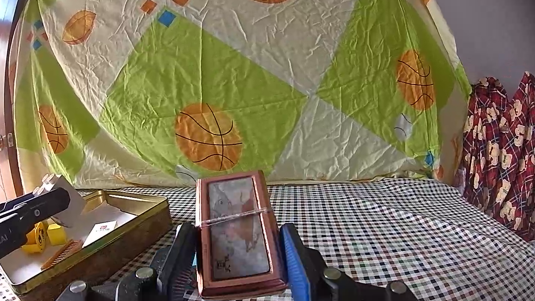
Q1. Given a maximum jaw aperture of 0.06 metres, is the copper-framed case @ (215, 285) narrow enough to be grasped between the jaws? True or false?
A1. true

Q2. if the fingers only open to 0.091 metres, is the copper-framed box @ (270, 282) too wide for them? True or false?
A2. false

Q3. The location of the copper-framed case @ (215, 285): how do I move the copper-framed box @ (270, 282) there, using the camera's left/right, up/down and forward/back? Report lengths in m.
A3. 0.024 to the left, 0.002 down and 0.002 forward

